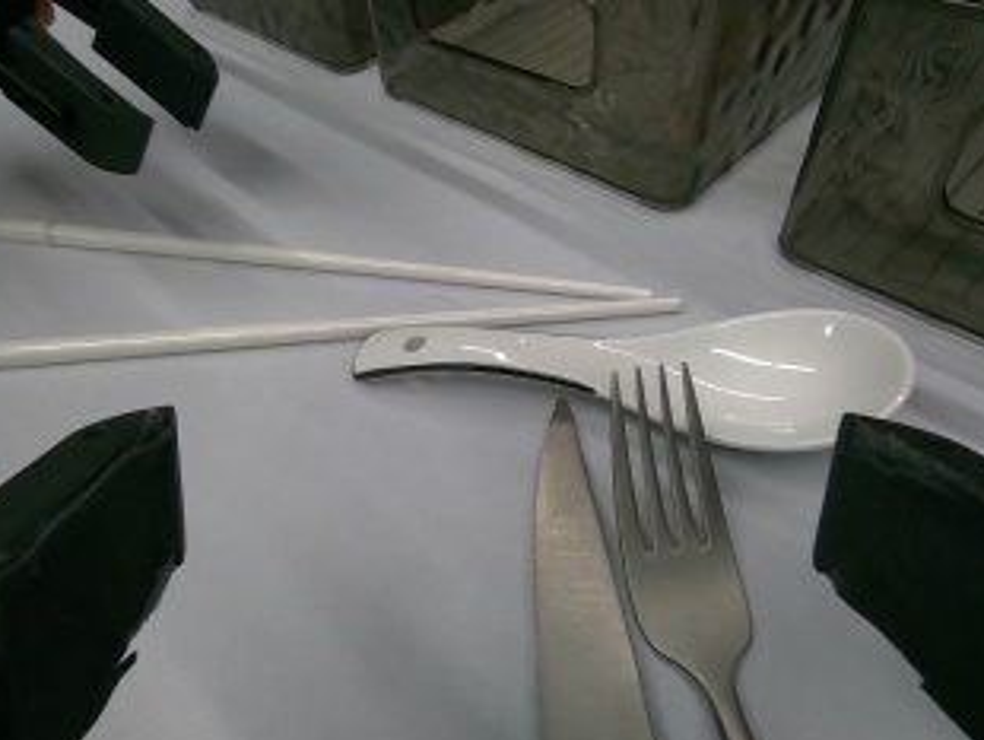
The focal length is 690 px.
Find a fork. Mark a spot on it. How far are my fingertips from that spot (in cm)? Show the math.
Where the fingertips would meet: at (482, 421), depth ≈ 11.2 cm
Fork: at (684, 579), depth ≈ 14.5 cm
Ahead = object depth − fingertip depth = 14.5 − 11.2 = 3.3 cm
Right of the fingertips ≈ 4.5 cm
Down from the fingertips ≈ 3.5 cm
Total distance = √(ahead² + right² + down²) = √(3.3² + 4.5² + 3.5²) = 6.6 cm
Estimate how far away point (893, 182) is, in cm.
16.8
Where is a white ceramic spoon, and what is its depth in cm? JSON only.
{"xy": [801, 366], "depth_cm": 16.5}
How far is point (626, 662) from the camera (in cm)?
13.5
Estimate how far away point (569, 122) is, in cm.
23.0
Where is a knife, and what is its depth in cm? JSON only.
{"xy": [595, 709], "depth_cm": 13.2}
